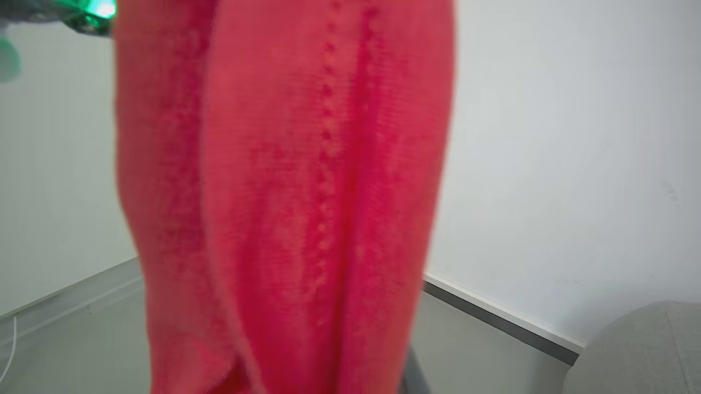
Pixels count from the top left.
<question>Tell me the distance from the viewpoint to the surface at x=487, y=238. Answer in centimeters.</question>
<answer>61.6</answer>
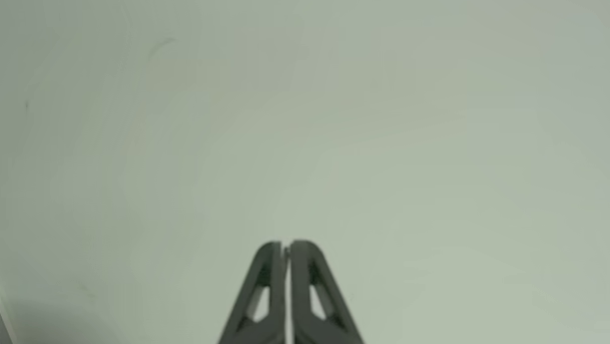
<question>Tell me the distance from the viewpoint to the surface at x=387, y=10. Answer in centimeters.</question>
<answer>56.4</answer>
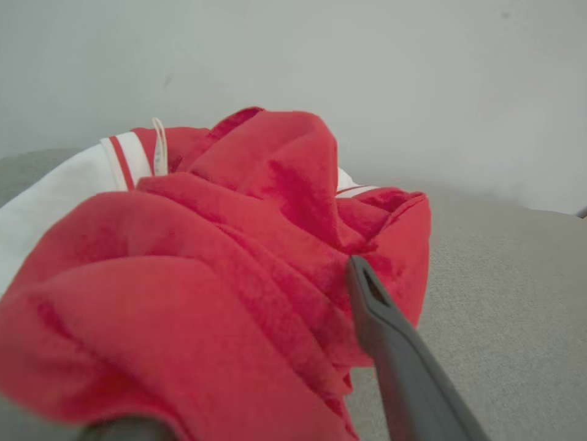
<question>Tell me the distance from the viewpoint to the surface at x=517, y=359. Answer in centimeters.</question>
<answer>19.8</answer>
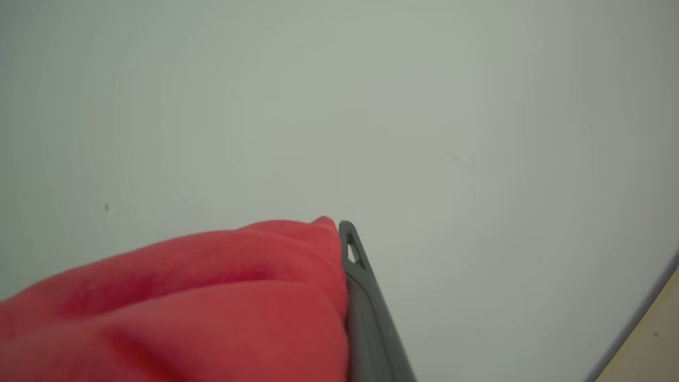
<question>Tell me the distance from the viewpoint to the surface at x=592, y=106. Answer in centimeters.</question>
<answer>36.8</answer>
